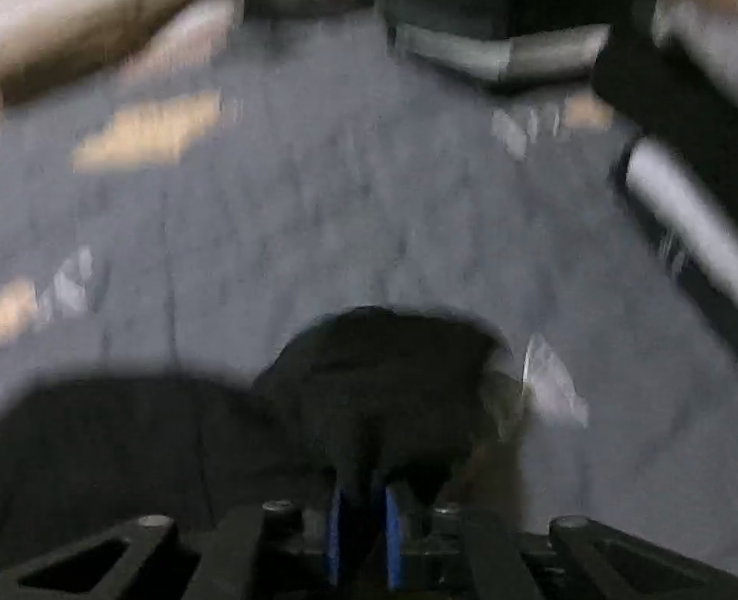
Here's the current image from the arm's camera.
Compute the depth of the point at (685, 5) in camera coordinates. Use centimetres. around 23 cm
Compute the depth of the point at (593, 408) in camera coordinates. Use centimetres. around 24 cm
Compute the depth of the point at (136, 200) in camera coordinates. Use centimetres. around 53 cm
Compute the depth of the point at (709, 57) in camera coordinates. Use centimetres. around 22 cm
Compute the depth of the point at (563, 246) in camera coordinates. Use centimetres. around 34 cm
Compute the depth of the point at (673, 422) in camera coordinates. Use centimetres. around 23 cm
